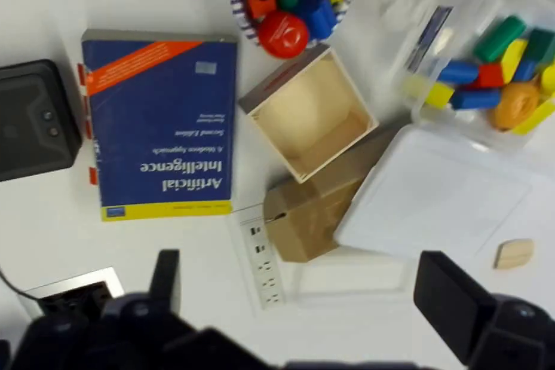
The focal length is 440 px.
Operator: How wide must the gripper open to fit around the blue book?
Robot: 185mm
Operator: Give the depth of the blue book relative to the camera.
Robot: 571mm
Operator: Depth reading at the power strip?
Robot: 759mm
